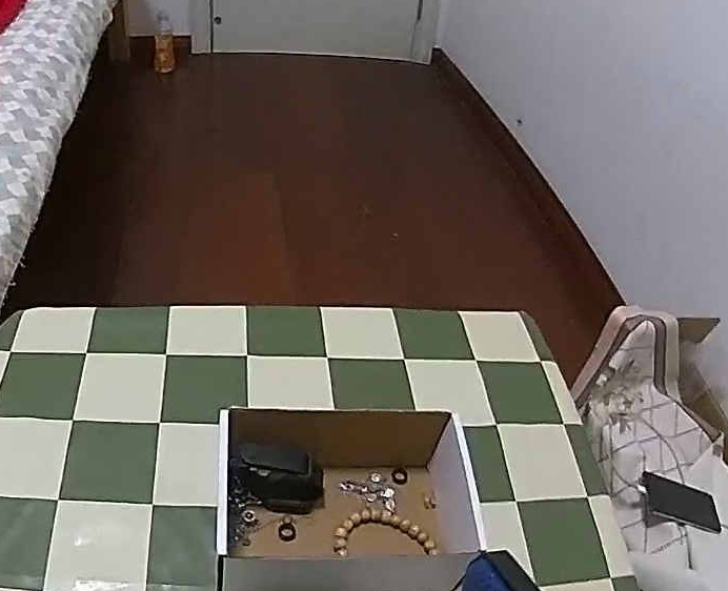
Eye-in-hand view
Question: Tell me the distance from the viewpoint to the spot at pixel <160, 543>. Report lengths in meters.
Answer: 0.425 m or so.

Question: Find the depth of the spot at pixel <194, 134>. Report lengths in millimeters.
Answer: Roughly 1767 mm from the viewpoint.

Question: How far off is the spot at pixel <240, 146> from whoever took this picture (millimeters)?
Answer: I'd estimate 1744 mm.

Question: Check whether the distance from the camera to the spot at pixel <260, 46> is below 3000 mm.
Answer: Yes

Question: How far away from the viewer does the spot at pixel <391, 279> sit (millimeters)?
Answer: The depth is 1406 mm.

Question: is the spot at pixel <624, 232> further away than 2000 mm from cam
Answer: No

